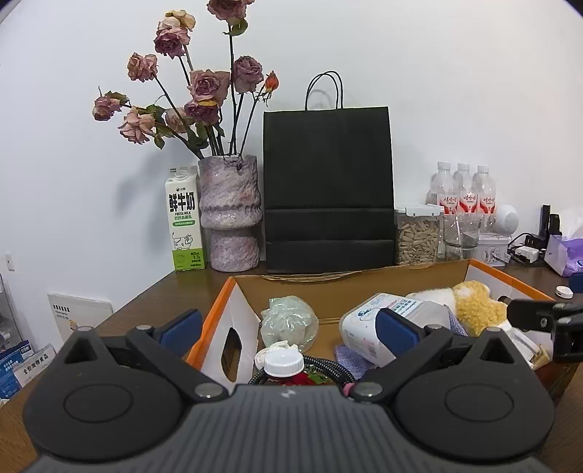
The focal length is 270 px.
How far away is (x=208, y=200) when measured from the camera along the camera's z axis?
1.753 ft

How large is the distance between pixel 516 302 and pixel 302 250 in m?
0.419

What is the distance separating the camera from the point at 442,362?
0.266 ft

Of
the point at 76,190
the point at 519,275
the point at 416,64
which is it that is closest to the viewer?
the point at 519,275

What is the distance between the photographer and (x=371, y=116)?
472 millimetres

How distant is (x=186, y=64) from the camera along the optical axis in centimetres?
58.2

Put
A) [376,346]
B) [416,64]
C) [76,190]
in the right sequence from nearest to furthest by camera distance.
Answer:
[376,346] < [416,64] < [76,190]

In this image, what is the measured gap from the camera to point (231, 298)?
0.921 feet

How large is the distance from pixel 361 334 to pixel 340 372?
36 mm

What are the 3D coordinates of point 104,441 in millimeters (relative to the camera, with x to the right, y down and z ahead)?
(-37, 39, 34)

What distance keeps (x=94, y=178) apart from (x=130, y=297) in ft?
1.316

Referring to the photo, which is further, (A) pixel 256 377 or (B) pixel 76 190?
(B) pixel 76 190

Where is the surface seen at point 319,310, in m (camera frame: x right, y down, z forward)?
(0.038, 0.085, 0.335)

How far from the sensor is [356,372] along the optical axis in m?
0.224

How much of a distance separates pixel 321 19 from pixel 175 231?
0.653 metres

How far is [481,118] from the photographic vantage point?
0.537m

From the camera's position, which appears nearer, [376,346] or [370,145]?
[376,346]

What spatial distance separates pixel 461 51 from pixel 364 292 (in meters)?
0.729

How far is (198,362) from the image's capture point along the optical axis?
0.161 meters

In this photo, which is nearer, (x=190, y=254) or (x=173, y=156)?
(x=190, y=254)

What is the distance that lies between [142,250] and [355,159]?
2.039 ft

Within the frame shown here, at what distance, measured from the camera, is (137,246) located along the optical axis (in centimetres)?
70.9

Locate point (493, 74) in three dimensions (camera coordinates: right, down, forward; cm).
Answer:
(58.9, -48.9, 49.7)
